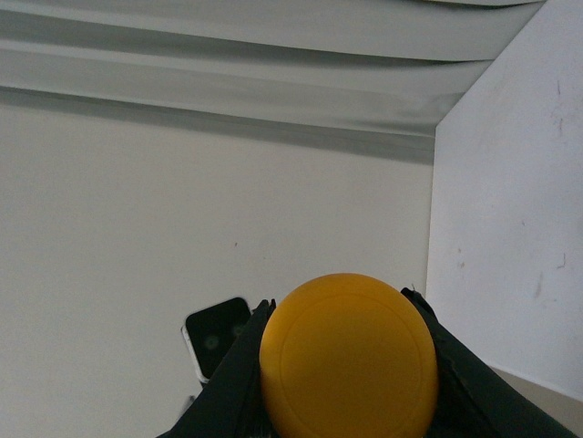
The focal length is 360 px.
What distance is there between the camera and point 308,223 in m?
0.830

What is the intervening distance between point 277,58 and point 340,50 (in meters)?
0.108

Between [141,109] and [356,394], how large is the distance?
923 millimetres

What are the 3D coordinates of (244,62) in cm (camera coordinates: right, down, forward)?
(-8.3, -27.9, 62.7)

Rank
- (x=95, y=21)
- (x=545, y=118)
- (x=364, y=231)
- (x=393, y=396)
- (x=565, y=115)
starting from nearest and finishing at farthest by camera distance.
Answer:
1. (x=393, y=396)
2. (x=565, y=115)
3. (x=545, y=118)
4. (x=95, y=21)
5. (x=364, y=231)

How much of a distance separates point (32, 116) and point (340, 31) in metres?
0.761

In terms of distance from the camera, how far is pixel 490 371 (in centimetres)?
7.0

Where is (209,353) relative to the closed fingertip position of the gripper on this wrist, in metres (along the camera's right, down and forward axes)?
(-0.057, 0.054, 0.112)

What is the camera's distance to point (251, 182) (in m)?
0.840

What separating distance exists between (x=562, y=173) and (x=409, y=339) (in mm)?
465

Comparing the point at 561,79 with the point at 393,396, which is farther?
the point at 561,79

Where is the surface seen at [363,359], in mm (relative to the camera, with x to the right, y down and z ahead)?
(14, 26, 70)

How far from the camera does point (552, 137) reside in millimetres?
446

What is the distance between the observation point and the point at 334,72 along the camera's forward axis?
63.5 centimetres

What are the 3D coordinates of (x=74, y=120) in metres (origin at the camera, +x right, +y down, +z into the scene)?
(-0.517, -0.243, 0.853)

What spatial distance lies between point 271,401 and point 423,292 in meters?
0.809

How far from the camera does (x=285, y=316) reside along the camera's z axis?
0.246ft

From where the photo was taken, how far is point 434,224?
2.641 feet

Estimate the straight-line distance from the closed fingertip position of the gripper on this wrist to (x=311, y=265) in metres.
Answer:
0.720

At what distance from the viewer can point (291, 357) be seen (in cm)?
7.0

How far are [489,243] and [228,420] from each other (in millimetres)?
597

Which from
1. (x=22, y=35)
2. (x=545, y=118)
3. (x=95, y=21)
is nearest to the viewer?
(x=545, y=118)

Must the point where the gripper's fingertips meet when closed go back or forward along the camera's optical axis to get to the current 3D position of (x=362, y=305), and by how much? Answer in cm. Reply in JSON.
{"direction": "back", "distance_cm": 2.6}

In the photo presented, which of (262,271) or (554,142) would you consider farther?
(262,271)

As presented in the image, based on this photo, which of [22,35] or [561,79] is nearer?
[561,79]

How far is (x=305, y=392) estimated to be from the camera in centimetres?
6.8

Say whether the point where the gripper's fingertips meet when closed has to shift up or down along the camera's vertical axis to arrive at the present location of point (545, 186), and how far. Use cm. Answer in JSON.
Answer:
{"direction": "up", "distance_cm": 6.9}
